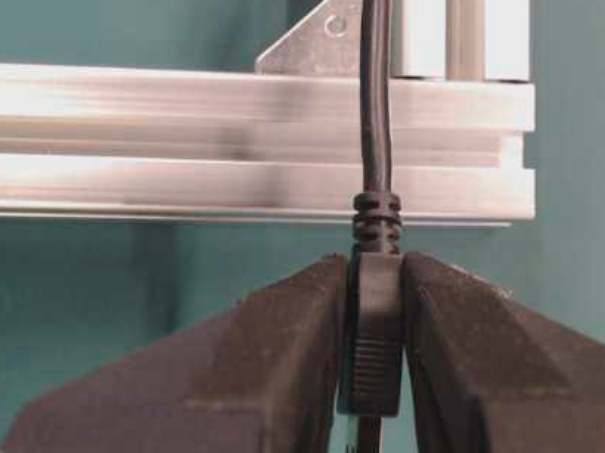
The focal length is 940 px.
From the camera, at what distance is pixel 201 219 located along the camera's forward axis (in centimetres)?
19.8

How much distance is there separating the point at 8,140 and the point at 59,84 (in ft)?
0.053

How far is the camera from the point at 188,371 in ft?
0.298

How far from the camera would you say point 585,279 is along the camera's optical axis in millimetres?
225

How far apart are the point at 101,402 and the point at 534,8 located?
0.179m

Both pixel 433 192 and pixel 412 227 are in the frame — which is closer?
pixel 433 192

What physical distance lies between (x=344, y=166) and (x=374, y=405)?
0.204 ft

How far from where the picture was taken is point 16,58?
8.61 inches

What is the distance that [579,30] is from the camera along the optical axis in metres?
0.229

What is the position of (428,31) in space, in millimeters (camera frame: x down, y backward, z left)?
(-42, -203, -27)

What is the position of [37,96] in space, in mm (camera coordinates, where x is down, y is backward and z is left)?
(-26, -193, 53)

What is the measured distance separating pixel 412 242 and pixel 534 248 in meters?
0.030

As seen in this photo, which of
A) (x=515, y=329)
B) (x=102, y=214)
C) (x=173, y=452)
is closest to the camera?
(x=173, y=452)

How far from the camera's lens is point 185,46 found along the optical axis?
0.221m

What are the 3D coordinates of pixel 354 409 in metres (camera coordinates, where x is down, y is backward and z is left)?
(0.030, -0.153, -0.009)

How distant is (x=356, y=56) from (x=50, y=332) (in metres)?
0.092

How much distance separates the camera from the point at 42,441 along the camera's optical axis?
7.6cm

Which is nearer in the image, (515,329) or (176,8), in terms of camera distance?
(515,329)

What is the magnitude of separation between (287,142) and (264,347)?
0.346 feet

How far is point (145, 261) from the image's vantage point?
0.217m

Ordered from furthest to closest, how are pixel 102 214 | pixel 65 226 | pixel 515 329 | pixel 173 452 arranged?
pixel 65 226, pixel 102 214, pixel 515 329, pixel 173 452

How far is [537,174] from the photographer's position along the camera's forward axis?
0.226 m

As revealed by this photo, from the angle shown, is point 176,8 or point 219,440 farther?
point 176,8
